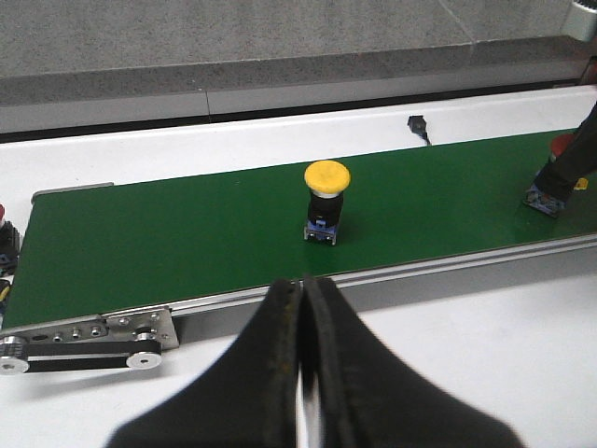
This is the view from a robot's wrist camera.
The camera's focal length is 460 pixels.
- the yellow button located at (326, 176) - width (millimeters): 36
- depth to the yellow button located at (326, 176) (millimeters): 356
